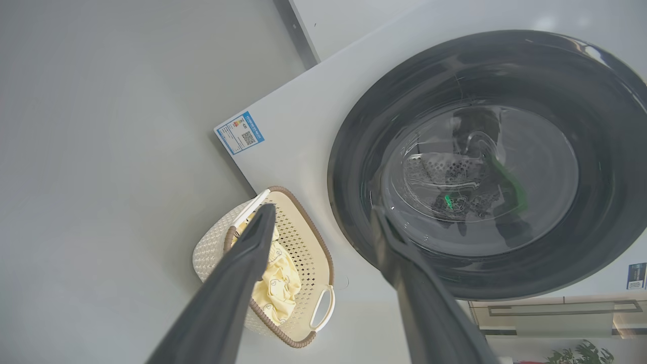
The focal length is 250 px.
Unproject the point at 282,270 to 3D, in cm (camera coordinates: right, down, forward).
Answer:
(-8.7, 21.0, 55.2)

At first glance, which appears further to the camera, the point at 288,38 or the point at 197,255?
the point at 288,38

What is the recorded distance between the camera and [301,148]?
0.503 m

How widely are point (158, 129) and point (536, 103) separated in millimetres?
642

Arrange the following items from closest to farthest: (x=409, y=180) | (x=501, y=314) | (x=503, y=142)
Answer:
(x=503, y=142)
(x=409, y=180)
(x=501, y=314)

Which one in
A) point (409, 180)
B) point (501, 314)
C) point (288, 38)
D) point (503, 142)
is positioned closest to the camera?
point (503, 142)

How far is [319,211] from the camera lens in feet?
1.890

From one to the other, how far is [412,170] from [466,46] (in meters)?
0.239

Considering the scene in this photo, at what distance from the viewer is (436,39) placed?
0.347m

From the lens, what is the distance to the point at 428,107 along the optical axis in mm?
387

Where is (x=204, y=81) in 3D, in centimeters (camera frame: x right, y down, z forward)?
(-29.0, -23.5, 61.0)

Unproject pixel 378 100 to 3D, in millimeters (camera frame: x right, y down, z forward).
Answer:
(87, -116, 383)

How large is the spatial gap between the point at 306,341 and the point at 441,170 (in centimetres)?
41.8

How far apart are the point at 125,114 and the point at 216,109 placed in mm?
209

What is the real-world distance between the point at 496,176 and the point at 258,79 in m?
0.699

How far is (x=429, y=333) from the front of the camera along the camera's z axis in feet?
0.197

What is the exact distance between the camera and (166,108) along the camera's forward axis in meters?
0.506

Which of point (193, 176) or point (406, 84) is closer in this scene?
point (406, 84)

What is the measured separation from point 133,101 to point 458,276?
723mm

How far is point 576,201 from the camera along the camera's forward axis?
15.28 inches

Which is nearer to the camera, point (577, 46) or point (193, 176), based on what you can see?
point (577, 46)

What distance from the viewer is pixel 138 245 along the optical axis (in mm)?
404

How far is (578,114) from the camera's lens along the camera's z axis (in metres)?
0.326
